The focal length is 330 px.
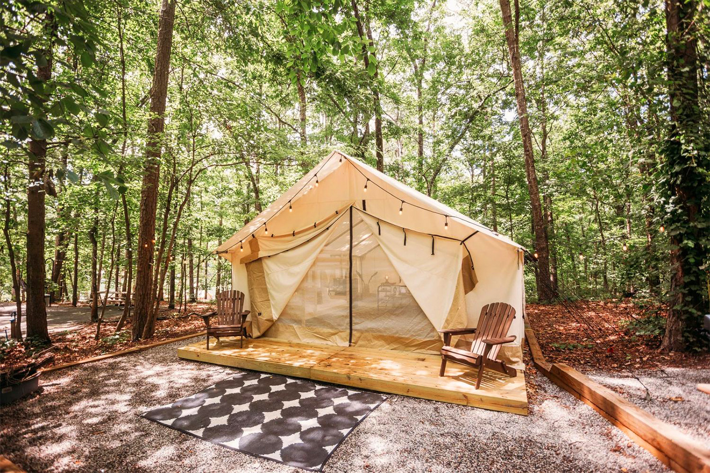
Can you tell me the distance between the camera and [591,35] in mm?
7148

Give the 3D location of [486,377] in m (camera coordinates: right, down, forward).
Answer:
(1.42, 1.52, 3.57)

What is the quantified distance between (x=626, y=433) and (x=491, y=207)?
27.9ft

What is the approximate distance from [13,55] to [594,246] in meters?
15.4

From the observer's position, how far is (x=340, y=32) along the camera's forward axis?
2.88 meters

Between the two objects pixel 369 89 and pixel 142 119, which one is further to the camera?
pixel 369 89

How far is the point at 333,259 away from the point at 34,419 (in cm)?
347

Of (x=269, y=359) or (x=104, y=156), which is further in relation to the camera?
(x=269, y=359)

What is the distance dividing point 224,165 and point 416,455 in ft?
16.6

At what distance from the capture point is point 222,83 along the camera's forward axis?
6.20 metres

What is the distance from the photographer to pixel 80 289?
16359 mm

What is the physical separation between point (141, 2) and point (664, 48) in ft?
27.4

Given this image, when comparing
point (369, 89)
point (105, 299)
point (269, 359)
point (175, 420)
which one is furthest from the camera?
point (369, 89)

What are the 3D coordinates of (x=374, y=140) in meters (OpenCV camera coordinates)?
(0.64, -3.18, 10.91)

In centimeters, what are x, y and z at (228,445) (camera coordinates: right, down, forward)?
(-96, 159, 250)

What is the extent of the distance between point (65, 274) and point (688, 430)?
60.8 feet

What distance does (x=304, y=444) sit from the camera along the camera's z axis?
251 centimetres

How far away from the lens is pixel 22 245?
35.9 feet

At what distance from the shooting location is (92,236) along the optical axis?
30.6 ft

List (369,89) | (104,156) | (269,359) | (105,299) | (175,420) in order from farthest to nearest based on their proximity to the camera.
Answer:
(369,89) > (105,299) > (269,359) > (175,420) > (104,156)

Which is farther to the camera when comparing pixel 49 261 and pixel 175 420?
pixel 49 261

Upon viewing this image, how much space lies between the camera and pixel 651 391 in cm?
296

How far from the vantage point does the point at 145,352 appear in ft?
16.3
